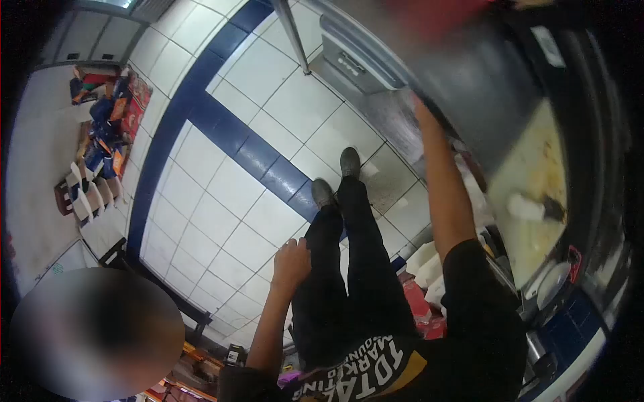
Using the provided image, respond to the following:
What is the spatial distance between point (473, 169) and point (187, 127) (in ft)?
4.353

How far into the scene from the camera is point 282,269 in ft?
1.364

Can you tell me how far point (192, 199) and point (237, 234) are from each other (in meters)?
0.378

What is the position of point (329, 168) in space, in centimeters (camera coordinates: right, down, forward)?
(3.6, -16.3, 106.5)

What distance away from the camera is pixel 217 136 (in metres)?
1.008

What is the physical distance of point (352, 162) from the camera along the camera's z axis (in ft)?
3.487

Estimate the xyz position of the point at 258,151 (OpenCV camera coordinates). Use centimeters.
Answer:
(-33.9, -25.8, 103.7)

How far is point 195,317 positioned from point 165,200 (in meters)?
1.381

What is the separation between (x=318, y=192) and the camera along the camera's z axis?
1.110 m

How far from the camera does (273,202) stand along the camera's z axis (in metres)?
1.146

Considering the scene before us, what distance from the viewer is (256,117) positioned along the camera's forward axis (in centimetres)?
97.6

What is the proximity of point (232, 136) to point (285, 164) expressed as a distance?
13.27 inches

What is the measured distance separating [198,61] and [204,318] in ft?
7.428

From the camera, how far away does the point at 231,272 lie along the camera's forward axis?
1.390 metres

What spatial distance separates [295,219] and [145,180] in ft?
3.798

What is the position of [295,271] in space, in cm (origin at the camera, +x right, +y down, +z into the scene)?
(-5.8, 15.2, 41.9)

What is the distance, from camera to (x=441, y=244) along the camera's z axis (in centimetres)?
30.8

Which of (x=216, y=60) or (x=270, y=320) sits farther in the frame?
(x=216, y=60)

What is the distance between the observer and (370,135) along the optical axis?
1018mm

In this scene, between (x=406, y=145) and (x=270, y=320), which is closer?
(x=270, y=320)
